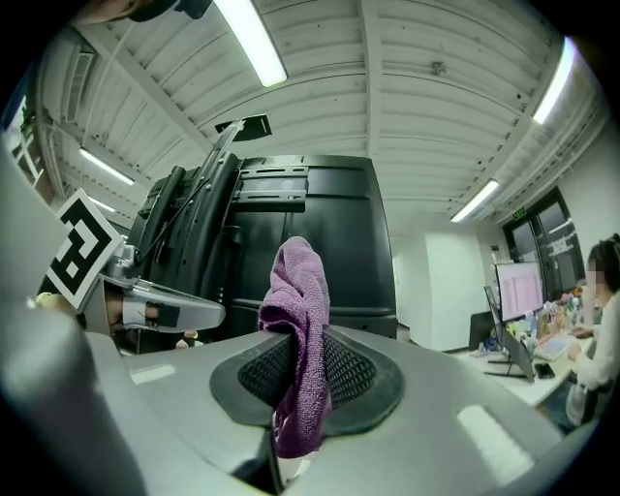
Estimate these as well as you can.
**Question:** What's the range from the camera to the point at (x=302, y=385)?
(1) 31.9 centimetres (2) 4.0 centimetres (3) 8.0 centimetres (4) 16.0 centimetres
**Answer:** 3

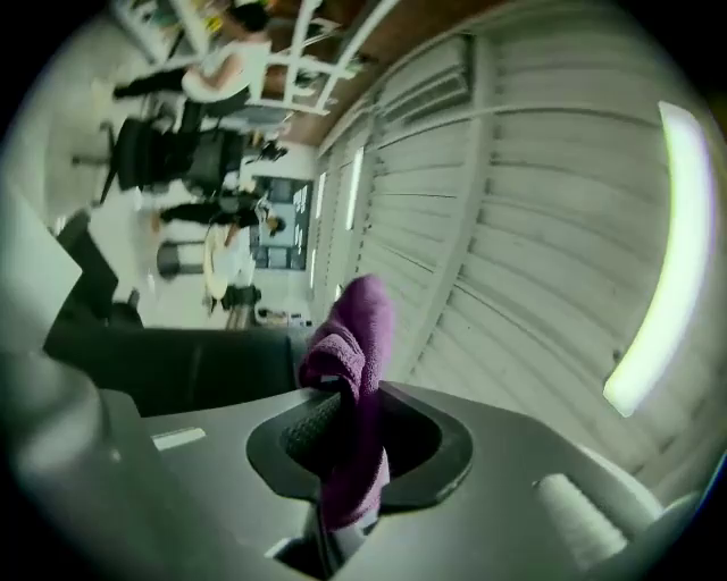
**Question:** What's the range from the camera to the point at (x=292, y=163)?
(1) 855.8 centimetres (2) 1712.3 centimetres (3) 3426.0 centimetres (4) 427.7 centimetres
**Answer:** 4

